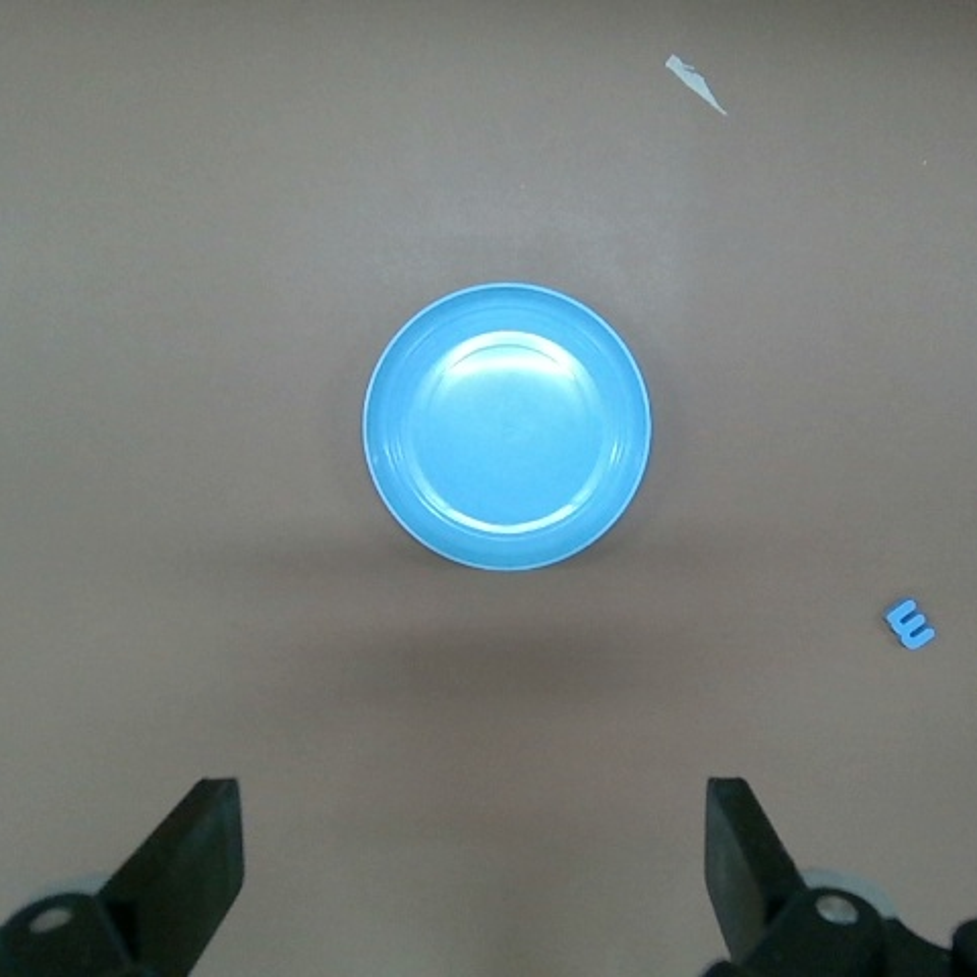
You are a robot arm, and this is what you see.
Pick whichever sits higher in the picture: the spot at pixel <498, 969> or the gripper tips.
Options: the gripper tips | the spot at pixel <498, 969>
the gripper tips
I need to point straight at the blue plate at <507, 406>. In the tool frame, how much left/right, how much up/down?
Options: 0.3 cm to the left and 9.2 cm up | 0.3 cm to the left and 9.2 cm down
0.3 cm to the left and 9.2 cm up
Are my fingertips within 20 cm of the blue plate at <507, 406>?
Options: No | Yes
No
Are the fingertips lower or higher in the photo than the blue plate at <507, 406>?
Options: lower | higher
lower
